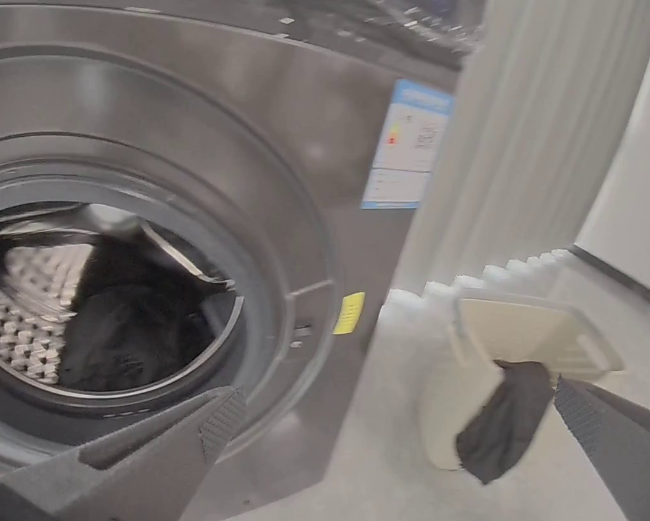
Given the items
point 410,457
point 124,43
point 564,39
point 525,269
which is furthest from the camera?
point 525,269

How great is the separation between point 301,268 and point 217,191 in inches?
4.03

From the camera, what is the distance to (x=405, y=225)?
31.0 cm

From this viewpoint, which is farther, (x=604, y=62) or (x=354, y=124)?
(x=604, y=62)

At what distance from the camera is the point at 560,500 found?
1.884 ft

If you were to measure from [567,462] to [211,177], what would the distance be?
40.05 inches

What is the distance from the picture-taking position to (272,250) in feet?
0.90

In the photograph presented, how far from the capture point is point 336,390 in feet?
1.39

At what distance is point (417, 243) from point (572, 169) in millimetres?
1038

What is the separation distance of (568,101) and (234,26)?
1.43 m

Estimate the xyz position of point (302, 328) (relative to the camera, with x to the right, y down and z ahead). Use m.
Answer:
(-0.023, 0.069, 0.338)

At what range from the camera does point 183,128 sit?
19.1 cm

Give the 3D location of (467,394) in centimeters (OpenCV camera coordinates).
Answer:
(25.1, 25.2, 55.4)

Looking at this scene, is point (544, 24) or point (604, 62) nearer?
point (544, 24)

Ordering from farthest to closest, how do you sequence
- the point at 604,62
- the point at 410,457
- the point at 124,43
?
the point at 604,62 → the point at 410,457 → the point at 124,43

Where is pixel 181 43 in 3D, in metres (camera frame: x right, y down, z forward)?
(-0.084, -0.114, 0.156)

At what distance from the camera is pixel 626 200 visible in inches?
63.70

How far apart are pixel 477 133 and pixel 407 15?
84.7 cm

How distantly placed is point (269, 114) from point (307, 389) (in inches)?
12.13

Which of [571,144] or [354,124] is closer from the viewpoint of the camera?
[354,124]

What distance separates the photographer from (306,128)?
216 mm

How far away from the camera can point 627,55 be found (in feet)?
3.42

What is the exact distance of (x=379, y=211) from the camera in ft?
0.94
